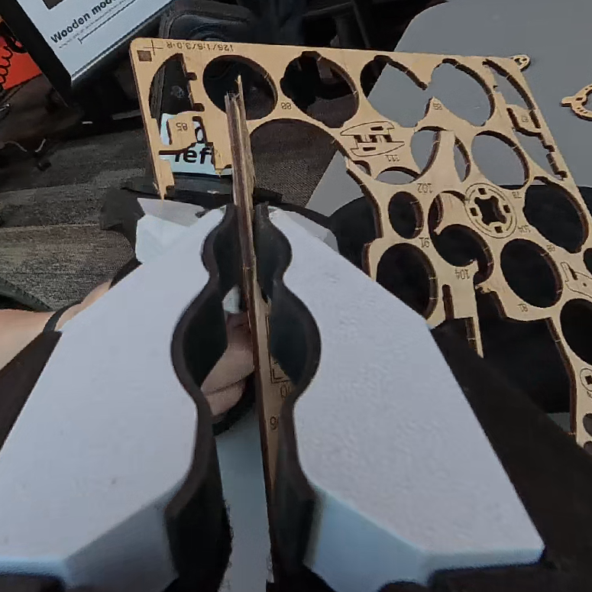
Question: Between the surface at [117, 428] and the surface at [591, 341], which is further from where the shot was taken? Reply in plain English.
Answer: Comparing the surface at [117, 428] and the surface at [591, 341], the more distant object is the surface at [591, 341].

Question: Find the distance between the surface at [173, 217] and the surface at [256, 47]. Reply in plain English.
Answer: The 3D distance between the surface at [173, 217] and the surface at [256, 47] comes to 6.1 centimeters.

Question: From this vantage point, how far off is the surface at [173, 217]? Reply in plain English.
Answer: Along the camera's viewing axis, the surface at [173, 217] is 20.3 centimeters out.

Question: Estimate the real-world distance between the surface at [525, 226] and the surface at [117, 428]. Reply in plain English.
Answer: The 3D distance between the surface at [525, 226] and the surface at [117, 428] comes to 16.7 centimeters.

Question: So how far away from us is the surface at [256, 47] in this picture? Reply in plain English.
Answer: In camera coordinates, the surface at [256, 47] has a depth of 19.3 centimeters.

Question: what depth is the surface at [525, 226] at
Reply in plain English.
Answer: The picture puts the surface at [525, 226] at a depth of 20.8 centimeters.

